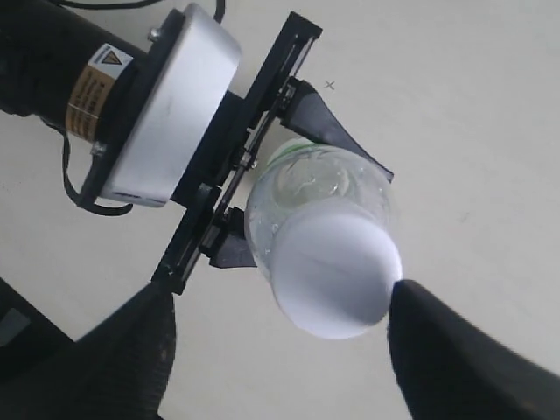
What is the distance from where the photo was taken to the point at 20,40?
0.204m

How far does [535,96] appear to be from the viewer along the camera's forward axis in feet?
1.088

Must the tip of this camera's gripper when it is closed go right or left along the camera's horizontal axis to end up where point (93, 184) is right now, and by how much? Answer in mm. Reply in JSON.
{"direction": "left", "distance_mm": 67}

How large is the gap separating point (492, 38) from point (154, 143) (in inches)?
11.74

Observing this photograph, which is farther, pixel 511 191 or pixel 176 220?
pixel 176 220

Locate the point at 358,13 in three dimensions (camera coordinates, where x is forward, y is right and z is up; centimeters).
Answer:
(35.5, 6.5, 14.7)

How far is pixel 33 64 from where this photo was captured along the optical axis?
206 mm

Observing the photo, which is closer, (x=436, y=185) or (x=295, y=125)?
(x=295, y=125)

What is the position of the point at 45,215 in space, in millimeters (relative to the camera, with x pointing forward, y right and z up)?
(397, -212, -21)

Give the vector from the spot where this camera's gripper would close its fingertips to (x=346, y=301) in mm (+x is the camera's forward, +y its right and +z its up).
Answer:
(5, 18, 2)

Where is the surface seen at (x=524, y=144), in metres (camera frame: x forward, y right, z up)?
(0.332, 0.188, 0.037)

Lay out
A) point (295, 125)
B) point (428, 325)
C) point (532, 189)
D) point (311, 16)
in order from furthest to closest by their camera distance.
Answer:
point (311, 16)
point (532, 189)
point (295, 125)
point (428, 325)

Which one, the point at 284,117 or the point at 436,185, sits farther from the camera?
the point at 436,185

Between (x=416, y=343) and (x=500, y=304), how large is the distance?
0.905 ft

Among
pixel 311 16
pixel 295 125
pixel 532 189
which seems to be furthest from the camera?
pixel 311 16

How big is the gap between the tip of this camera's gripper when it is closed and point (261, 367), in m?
0.268

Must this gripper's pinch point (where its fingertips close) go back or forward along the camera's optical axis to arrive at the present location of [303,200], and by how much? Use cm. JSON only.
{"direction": "forward", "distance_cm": 4.3}

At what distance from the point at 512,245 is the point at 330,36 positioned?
0.219 meters

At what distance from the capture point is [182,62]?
0.148 metres

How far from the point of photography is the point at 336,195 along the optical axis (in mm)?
161

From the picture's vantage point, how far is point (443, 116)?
0.342 metres

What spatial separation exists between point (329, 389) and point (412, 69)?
0.267 m

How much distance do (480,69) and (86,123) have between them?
288 mm

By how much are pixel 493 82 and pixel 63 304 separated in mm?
410

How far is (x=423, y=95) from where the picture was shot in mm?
345

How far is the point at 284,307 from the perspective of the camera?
0.128 metres

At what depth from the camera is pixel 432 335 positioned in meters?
0.091
